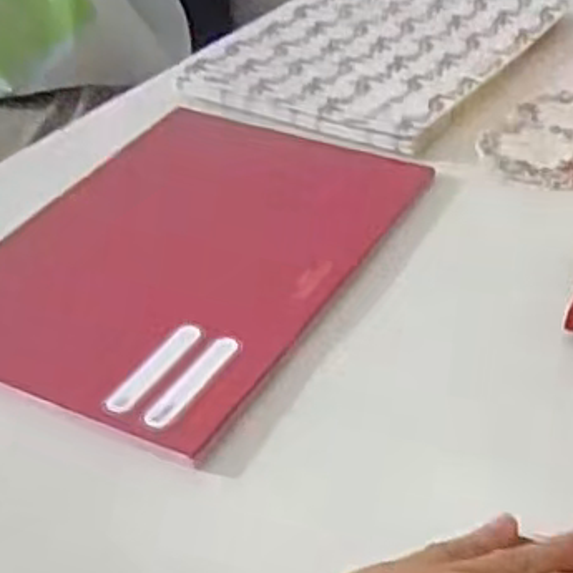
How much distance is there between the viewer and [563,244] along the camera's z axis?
0.51m

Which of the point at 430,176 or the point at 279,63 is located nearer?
the point at 430,176

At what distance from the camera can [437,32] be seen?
71.6cm

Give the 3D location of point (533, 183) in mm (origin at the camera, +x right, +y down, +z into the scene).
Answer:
(138, -57, 560)

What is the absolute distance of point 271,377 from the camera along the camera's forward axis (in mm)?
429

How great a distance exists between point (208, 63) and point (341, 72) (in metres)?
0.09

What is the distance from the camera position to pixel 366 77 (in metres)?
0.66

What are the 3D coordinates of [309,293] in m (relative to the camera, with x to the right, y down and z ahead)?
(0.011, 0.004, 0.477)

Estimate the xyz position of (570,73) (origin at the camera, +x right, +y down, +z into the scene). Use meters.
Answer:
(0.188, -0.140, 0.670)

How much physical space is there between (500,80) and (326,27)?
0.14 meters

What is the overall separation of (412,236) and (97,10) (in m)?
0.47

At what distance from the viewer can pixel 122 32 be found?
87.7cm

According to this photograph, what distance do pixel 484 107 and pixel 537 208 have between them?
0.391 feet

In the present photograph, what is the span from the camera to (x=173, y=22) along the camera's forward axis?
92.4cm

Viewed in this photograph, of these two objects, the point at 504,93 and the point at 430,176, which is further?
the point at 504,93

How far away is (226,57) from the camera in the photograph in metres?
0.68

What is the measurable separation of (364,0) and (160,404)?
46.1 centimetres

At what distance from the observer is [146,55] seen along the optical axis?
89.6 centimetres

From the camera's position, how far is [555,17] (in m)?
0.73

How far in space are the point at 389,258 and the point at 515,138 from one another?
0.15m
